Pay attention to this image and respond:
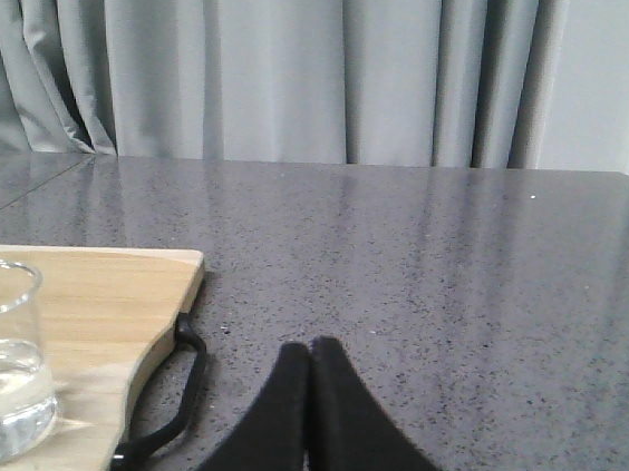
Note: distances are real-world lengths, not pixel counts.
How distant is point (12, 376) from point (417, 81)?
1.897ft

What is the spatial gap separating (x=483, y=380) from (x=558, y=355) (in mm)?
54

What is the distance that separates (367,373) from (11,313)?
0.169 metres

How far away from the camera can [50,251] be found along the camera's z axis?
1.223 feet

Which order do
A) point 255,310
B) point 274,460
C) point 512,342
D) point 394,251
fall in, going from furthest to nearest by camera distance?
point 394,251, point 255,310, point 512,342, point 274,460

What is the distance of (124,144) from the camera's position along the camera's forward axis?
70.1 centimetres

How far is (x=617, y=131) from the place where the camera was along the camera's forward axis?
2.258 feet

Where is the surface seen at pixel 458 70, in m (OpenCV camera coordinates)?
(0.175, -0.201, 0.664)

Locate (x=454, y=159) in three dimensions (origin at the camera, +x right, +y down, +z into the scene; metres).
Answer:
(0.181, -0.098, 0.706)

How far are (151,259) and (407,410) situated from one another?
0.196 metres

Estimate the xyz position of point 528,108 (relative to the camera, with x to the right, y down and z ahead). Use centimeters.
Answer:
(27.2, -16.2, 69.7)

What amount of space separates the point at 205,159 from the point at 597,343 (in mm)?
512

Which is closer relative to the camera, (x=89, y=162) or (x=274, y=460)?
(x=274, y=460)

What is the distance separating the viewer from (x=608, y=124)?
2.245 feet

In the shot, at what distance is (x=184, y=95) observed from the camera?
69.9 centimetres

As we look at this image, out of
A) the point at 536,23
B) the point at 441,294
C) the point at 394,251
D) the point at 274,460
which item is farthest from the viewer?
the point at 536,23

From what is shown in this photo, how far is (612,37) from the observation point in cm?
64.6

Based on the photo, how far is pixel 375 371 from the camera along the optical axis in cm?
28.7

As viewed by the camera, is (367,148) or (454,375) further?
(367,148)

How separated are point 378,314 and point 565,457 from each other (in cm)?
13.4

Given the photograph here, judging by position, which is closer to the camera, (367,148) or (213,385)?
(213,385)

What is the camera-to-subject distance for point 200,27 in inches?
26.41

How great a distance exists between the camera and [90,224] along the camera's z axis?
475mm
